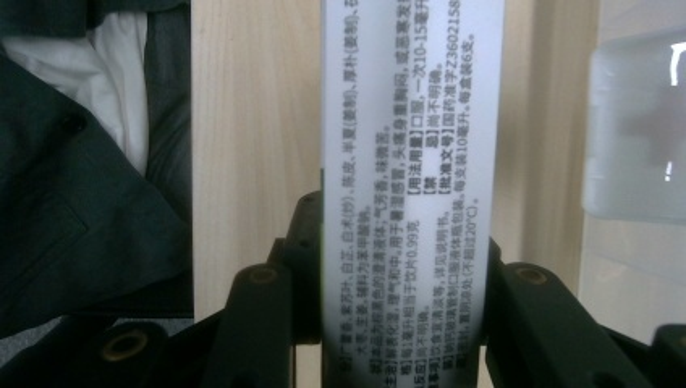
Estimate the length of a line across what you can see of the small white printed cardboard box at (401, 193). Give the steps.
Real size ≈ 3.2 cm
Edges: (323, 193), (493, 194)
Size in the image = √((493 − 323)² + (194 − 193)²) = 170 px
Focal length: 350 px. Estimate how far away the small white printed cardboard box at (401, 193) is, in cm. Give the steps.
Depth = focal length × real size / size in the image = 350 × 3.2 / 170 = 6.6 cm
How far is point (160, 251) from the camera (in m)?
0.297
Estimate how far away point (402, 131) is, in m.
0.060
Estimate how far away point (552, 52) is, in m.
0.188
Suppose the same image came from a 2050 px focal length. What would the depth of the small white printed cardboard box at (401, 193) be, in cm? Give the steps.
Depth = focal length × real size / size in the image = 2050 × 3.2 / 170 = 38.6 cm
